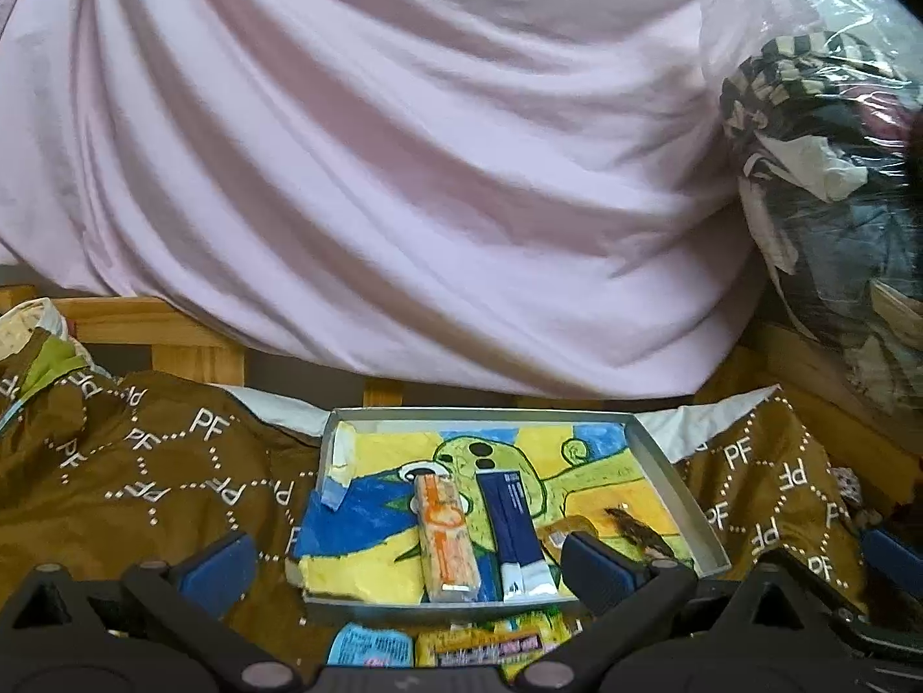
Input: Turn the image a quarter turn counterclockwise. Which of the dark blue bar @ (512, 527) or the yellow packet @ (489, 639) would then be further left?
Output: The dark blue bar.
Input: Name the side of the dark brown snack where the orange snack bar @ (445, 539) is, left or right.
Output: Left.
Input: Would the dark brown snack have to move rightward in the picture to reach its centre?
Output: No.
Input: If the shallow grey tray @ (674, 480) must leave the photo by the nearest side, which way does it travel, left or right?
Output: Right.
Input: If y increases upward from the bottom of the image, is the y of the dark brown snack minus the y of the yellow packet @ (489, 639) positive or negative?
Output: Positive.
